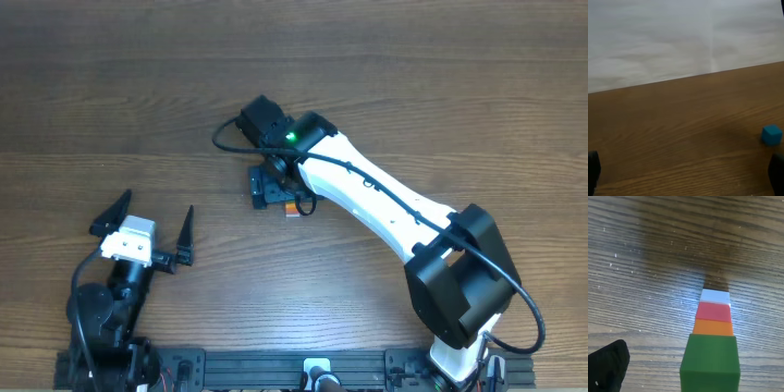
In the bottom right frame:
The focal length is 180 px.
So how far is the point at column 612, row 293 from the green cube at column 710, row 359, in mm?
Around 134 millimeters, point to point.
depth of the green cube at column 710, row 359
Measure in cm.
It's about 8.9 centimeters away.
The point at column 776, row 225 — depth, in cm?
13.9 centimeters, roughly.
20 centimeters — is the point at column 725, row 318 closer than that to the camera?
Yep.
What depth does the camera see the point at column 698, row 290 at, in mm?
Around 171 millimeters.
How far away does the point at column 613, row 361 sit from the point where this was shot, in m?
The depth is 0.091 meters.
